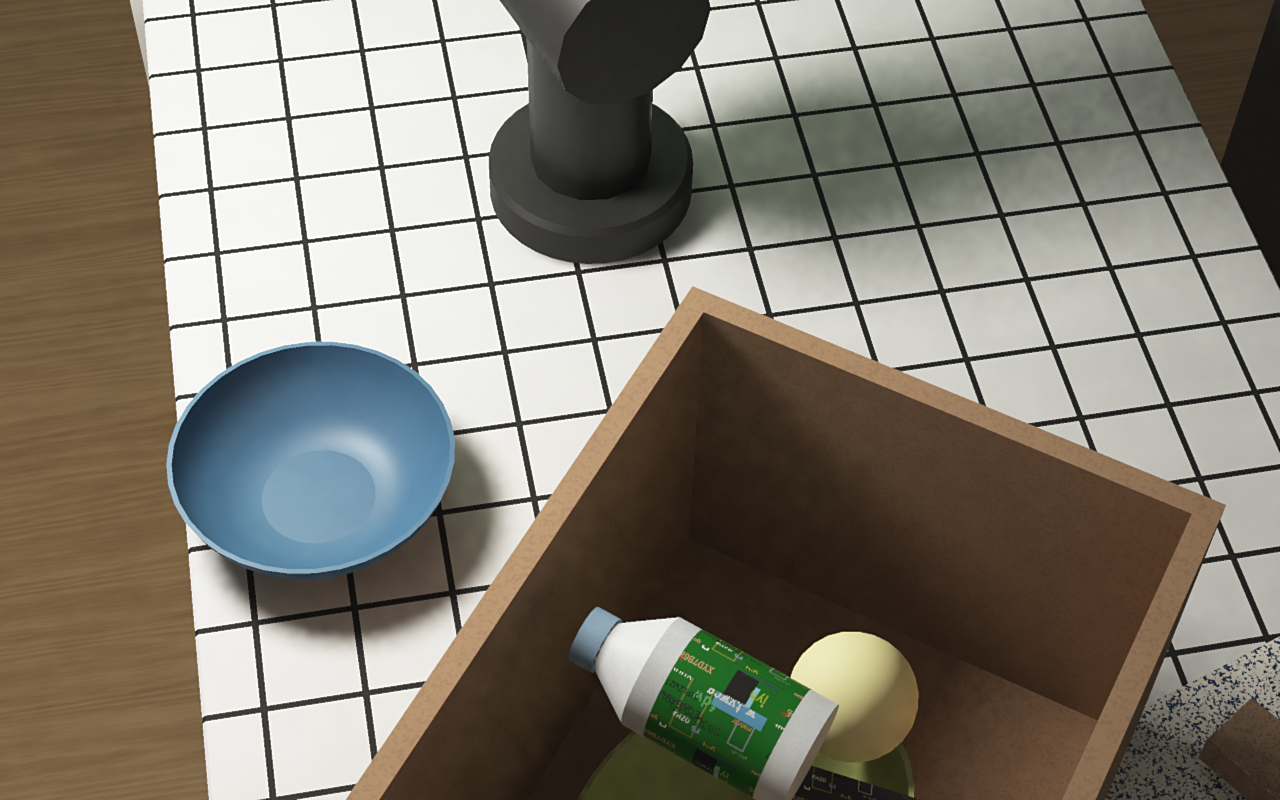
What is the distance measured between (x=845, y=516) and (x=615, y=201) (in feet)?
1.08

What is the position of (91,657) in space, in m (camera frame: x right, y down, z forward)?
(-0.567, 0.266, 2.280)

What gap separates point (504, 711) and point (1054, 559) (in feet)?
1.00

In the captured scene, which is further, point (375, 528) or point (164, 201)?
point (164, 201)

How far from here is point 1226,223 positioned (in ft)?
4.99

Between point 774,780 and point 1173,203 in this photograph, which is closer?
point 774,780

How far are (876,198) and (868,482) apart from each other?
1.201 ft

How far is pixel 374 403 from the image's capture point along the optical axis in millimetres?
1387

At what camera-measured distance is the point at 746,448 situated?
124.8 centimetres

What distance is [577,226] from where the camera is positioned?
146.1 cm

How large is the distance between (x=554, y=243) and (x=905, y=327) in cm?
24.0

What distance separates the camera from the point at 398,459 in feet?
4.51

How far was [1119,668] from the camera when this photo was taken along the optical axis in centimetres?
122.8

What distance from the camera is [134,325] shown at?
8.359ft

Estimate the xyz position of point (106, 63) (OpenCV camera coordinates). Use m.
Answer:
(-0.679, -0.428, 2.807)

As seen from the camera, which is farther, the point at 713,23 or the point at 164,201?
the point at 713,23

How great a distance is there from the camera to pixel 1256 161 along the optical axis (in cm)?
200.0
